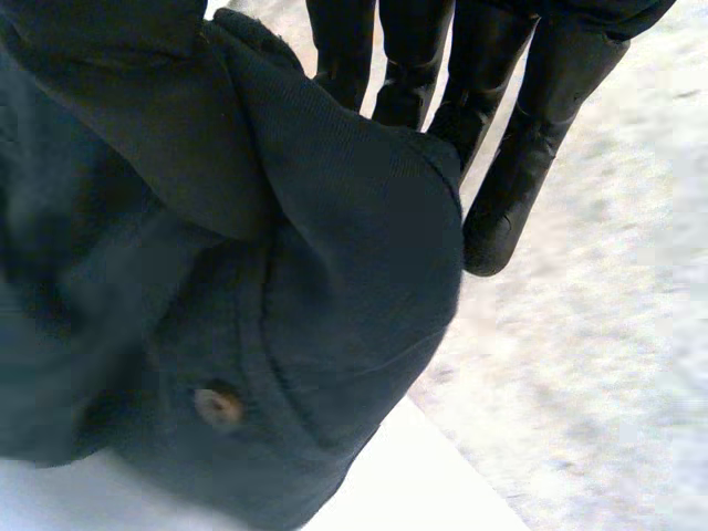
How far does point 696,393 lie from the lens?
543 millimetres

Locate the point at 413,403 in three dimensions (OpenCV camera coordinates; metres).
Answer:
(0.100, 0.224, 0.689)

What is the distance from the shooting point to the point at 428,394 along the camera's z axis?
2.238ft

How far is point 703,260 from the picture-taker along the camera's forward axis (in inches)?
21.51

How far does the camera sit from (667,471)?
1.810 ft

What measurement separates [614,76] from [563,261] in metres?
0.262

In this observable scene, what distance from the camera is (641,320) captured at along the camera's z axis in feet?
1.873

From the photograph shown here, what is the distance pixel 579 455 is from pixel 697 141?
442 millimetres

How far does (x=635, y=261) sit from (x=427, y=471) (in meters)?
0.391

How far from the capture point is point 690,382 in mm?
546

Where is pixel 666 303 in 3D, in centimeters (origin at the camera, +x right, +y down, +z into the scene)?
(41.1, 5.4, 56.0)

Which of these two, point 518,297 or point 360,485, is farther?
point 518,297

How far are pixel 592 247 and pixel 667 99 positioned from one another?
0.214 meters

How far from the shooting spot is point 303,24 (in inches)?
31.80

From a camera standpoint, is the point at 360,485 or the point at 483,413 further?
the point at 483,413

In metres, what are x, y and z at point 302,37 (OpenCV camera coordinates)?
(-0.088, -0.418, 0.806)

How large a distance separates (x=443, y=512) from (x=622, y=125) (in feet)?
1.816

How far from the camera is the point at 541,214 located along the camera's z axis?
62.7cm

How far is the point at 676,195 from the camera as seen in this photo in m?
0.560

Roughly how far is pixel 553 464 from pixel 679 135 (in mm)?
472
